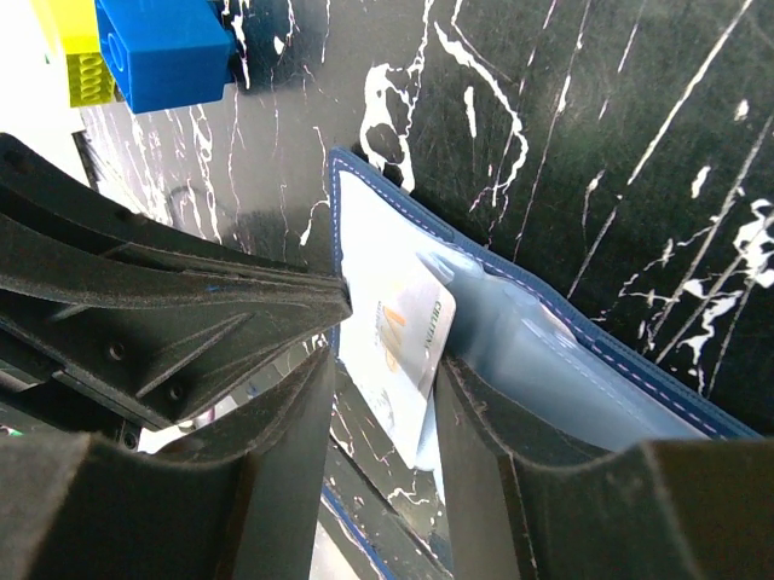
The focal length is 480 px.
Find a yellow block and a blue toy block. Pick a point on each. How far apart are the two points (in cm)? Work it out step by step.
Yellow block: at (68, 21), depth: about 29.4 cm
Blue toy block: at (167, 48), depth: about 17.1 cm
Difference in the image plane: about 14.5 cm
Depth difference = 29.4 - 17.1 = 12.3 cm
Total distance = sqrt(difference in the image plane^2 + depth difference^2) = sqrt(14.5^2 + 12.3^2) = 19.0 cm
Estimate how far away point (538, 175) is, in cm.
10.4
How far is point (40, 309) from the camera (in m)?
0.136
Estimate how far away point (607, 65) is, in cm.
8.4
